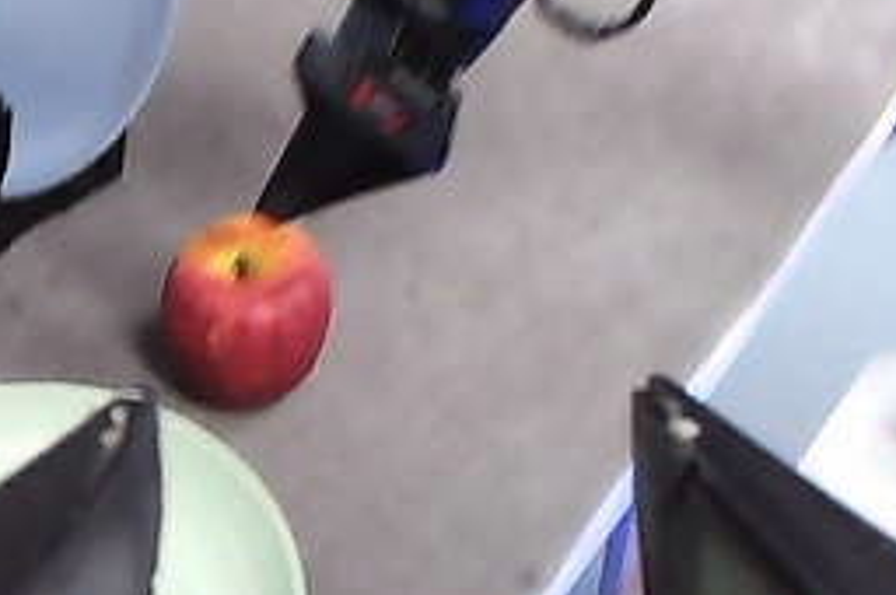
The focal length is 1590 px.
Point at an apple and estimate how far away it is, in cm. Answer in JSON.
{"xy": [246, 285], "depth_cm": 63.9}
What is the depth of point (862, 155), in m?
0.91
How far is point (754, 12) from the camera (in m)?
1.00
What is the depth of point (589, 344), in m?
0.74
